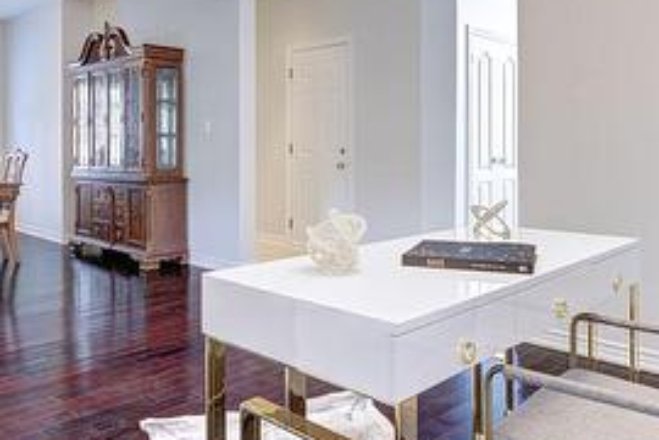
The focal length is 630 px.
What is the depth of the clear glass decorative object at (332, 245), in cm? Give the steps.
Edges: (337, 208), (337, 274)
Real size ≈ 15.7 cm
Apparent size = 274 − 208 = 66 px
Distance = focal length × real size ÷ apparent size = 630 × 15.7 ÷ 66 = 149.9 cm
